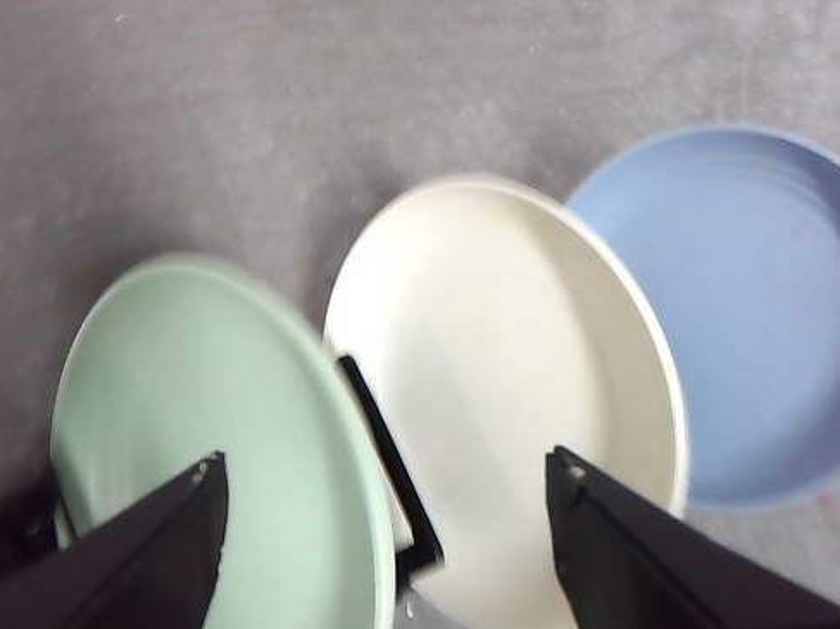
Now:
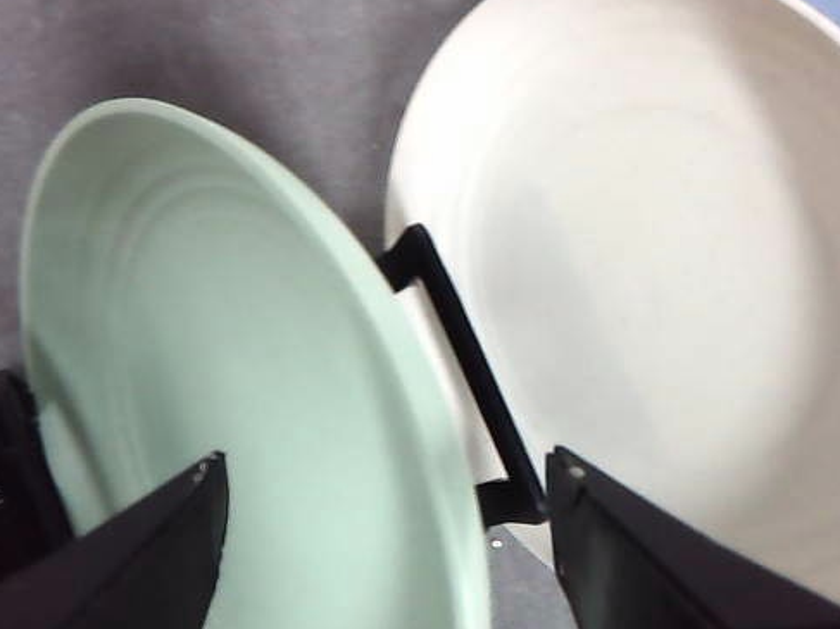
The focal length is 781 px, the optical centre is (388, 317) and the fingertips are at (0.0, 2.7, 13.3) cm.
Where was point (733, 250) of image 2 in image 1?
[554, 371]
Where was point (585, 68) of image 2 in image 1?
[455, 253]
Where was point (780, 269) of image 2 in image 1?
[582, 383]
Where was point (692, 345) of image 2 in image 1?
[535, 433]
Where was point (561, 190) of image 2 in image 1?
[445, 331]
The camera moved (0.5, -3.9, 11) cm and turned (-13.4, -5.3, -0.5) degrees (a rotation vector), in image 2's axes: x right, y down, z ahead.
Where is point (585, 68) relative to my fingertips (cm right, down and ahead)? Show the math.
Same point in image 1: (455, 253)
Lens distortion: small
Corrected for the turn = (455, 253) rotated by (13.4, 5.3, 0.5) degrees = (535, 61)
Parallax in x = 535 - 585 = -50 px
Pixels from centre = 535 - 388 = 147 px
Depth = (focal length · move right - pixels from centre · move ahead) / parallax = (781 · 0.5 - 147 · 11) / (-50) = (390.5 - 1617) / (-50) = -1226.5 / (-50) = 24.5 cm
Right of the camera = (x - centre x) · depth / focal length = (585 - 388) · 24.5 / 781 = 6.2 cm
Down from the camera = (y - centre y) · depth / focal length = (68 - 317) · 24.5 / 781 = -7.8 cm
Offset = (right, down, depth) - fingertips = (6.2, -7.8, 24.5) - (0.0, 2.7, 13.3) = (6.2, -10.5, 11.2) cm
If I closed now, would that point be between the fingertips? no
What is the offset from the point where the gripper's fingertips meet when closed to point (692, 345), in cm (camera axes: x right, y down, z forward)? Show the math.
Same point in image 1: (535, 433)
Lens distortion: small
Corrected for the turn = (535, 433) rotated by (13.4, 5.3, 0.5) degrees = (610, 251)
Parallax in y = 251 - 345 = -94 px
Pixels from centre = 251 - 317 = -66 px
Depth = (focal length · move down - pixels from centre · move ahead) / parallax = (781 · (-3.9) - (-66) · 11) / (-94) = (-3045.9 - (-726)) / (-94) = -2319.9 / (-94) = 24.7 cm
Right of the camera = (x - centre x) · depth / focal length = (692 - 388) · 24.7 / 781 = 9.6 cm
Down from the camera = (y - centre y) · depth / focal length = (345 - 317) · 24.7 / 781 = 0.9 cm
Offset = (right, down, depth) - fingertips = (9.6, 0.9, 24.7) - (0.0, 2.7, 13.3) = (9.6, -1.8, 11.4) cm
If I closed now, would that point be between the fingertips? no
